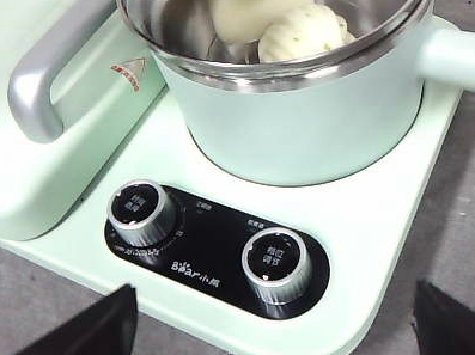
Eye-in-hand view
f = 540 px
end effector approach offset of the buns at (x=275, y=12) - 9 in
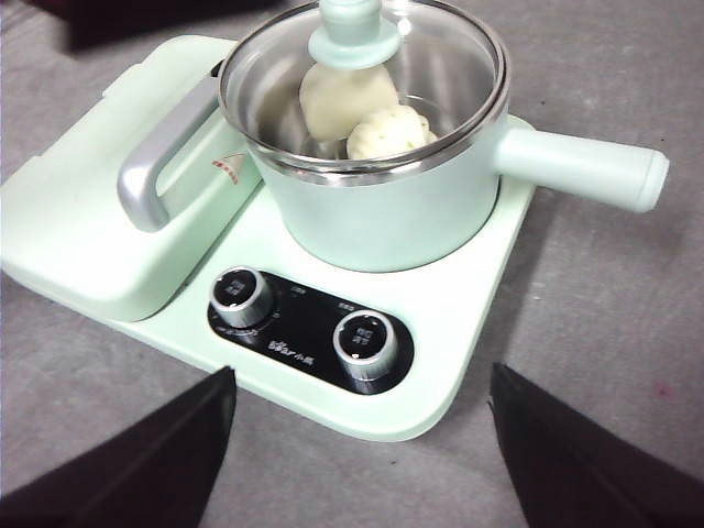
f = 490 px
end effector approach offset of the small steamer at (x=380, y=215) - 6 in
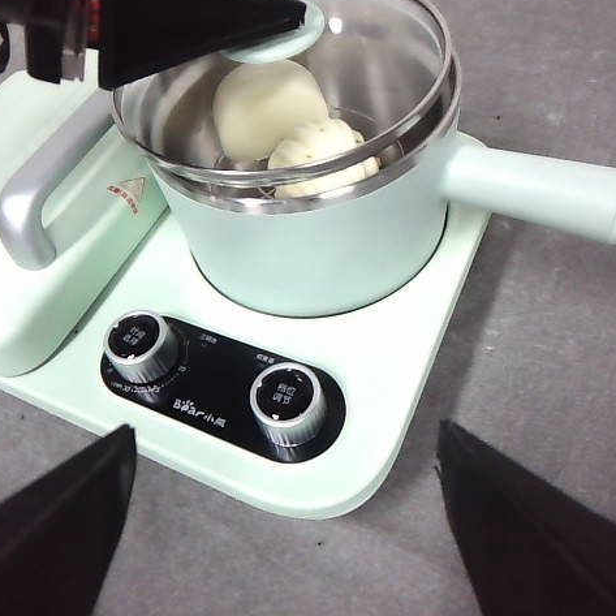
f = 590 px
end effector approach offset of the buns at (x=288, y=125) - 9 in
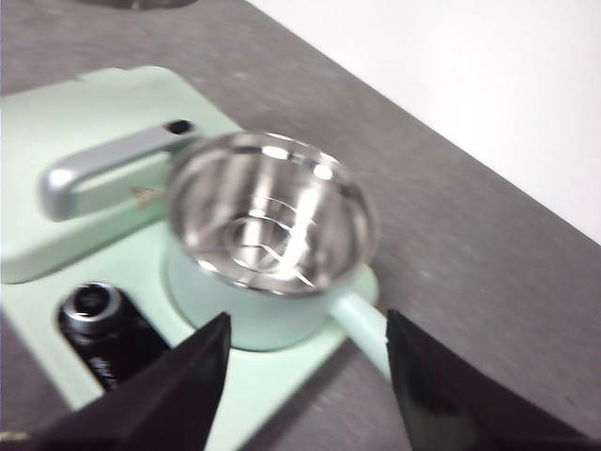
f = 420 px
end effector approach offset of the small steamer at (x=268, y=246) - 8 in
